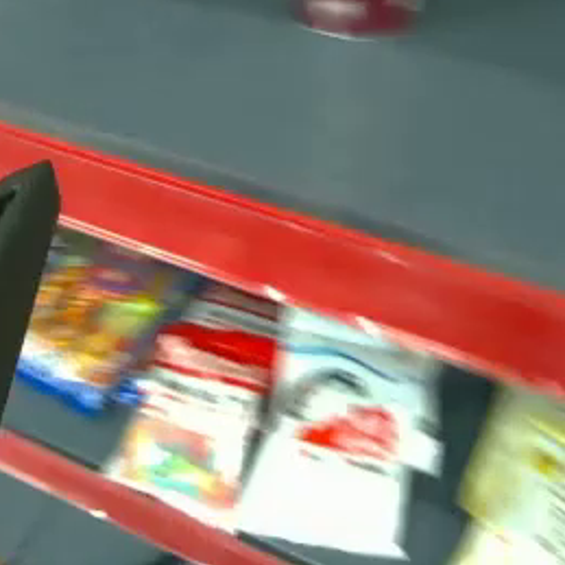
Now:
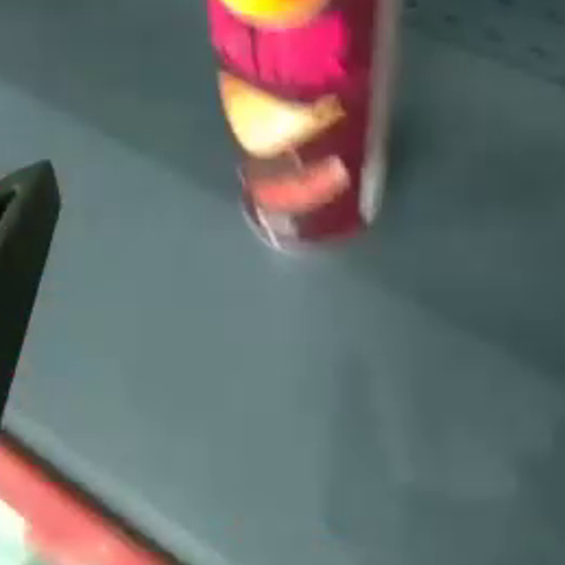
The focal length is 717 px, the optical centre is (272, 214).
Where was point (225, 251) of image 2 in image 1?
[294, 46]
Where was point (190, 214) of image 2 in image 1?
[259, 30]
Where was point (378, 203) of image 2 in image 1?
[407, 7]
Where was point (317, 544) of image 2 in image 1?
[423, 175]
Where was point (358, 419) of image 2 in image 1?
[431, 115]
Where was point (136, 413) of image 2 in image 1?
[253, 126]
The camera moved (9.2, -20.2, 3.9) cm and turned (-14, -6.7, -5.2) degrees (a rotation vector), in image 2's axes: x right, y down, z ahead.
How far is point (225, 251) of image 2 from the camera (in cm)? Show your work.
Same point in image 1: (294, 46)
Lens distortion: small
Corrected for the turn = (294, 46) rotated by (14, 6.7, 5.2) degrees = (411, -151)
Parallax in y = -151 - 251 = -402 px
Pixels from centre = -151 - 214 = -365 px
Depth = (focal length * move down - pixels from centre * move ahead) / parallax = (717 * (-20.2) - (-365) * 3.9) / (-402) = (-14483.4 - (-1423.5)) / (-402) = -13059.9 / (-402) = 32.5 cm
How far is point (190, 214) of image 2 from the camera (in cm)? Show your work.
Same point in image 1: (259, 30)
Lens distortion: small
Corrected for the turn = (259, 30) rotated by (14, 6.7, 5.2) degrees = (374, -172)
Parallax in y = -172 - 214 = -386 px
Pixels from centre = -172 - 214 = -386 px
Depth = (focal length * move down - pixels from centre * move ahead) / parallax = (717 * (-20.2) - (-386) * 3.9) / (-386) = (-14483.4 - (-1505.4)) / (-386) = -12978 / (-386) = 33.6 cm
